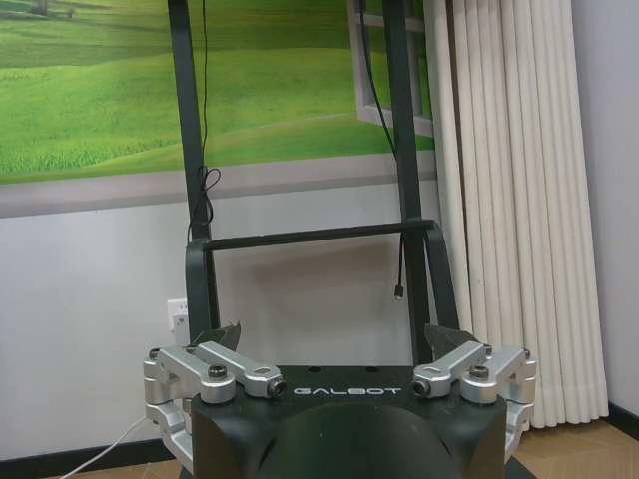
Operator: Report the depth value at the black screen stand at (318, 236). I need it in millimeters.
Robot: Approximately 772 millimeters.
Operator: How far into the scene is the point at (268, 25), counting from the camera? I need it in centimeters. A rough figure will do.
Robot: Around 104 centimeters.
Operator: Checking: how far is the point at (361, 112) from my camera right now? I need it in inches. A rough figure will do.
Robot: Around 42 inches.
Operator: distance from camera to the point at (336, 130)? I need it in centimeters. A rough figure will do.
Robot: It's 107 centimeters away.
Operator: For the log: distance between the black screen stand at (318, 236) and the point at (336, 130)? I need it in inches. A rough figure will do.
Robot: About 17 inches.
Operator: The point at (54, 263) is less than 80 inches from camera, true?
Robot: Yep.
